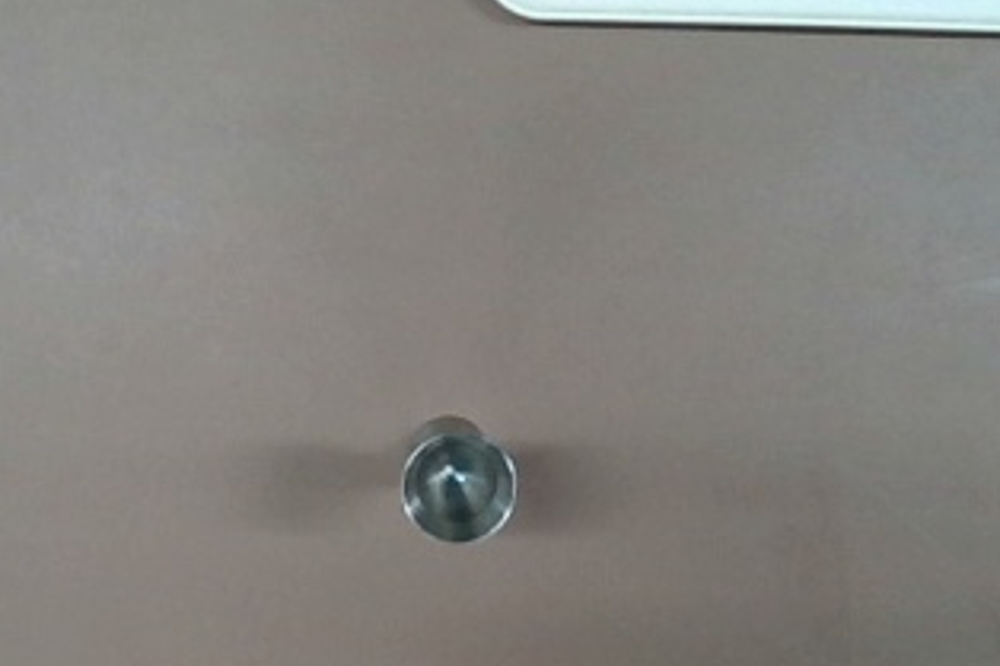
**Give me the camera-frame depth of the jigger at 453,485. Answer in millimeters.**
Around 516 millimeters

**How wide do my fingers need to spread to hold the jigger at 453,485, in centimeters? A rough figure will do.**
Around 5 centimeters

